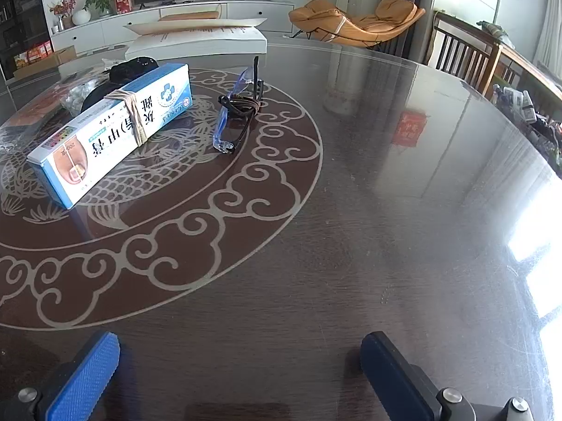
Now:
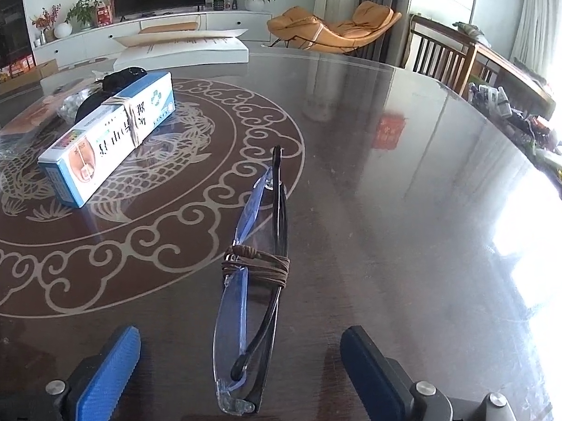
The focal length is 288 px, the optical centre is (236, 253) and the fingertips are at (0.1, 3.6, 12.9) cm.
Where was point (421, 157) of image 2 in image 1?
[441, 157]
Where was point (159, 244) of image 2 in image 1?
[156, 256]
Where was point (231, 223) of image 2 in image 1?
[236, 235]
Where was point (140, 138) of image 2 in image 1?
[146, 135]
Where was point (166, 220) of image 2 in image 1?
[165, 228]
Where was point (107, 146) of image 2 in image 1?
[102, 145]
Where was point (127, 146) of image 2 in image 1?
[128, 144]
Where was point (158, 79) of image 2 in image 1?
[171, 72]
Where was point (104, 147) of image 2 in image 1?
[99, 146]
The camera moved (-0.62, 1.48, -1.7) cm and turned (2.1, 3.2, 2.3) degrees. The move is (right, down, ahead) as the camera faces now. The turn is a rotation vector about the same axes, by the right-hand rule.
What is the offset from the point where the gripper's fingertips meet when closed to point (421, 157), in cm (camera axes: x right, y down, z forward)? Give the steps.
Same point in image 1: (441, 157)
Lens distortion: too large to triangulate
Estimated depth ≈ 24.6 cm
Right of the camera ≈ 19.6 cm
Down from the camera ≈ -10.2 cm
From the fingertips = (right, down, depth) - fingertips = (19.6, -10.2, 24.6) - (0.1, 3.6, 12.9) = (19.5, -13.8, 11.7) cm
Would the fingertips close on that exact spot? no
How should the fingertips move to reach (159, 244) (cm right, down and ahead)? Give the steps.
Same point in image 1: (156, 256)
Lens distortion: small
Corrected for the turn = (156, 256) rotated by (-2.1, -3.2, -2.3) degrees = (139, 270)
Parallax in y = 270 - 244 = 26 px
Pixels from centre = 270 - 253 = 17 px
Depth = (focal length · move down - pixels from centre · move ahead) / parallax = (288 · 1.48 - 17 · (-1.7)) / 26 = (426.24 - (-28.9)) / 26 = 455.14 / 26 = 17.5 cm
Right of the camera ≈ -4.9 cm
Down from the camera ≈ -0.5 cm
From the fingertips = (right, down, depth) - fingertips = (-4.9, -0.5, 17.5) - (0.1, 3.6, 12.9) = (-5.0, -4.1, 4.6) cm
Would the fingertips close on that exact spot? no
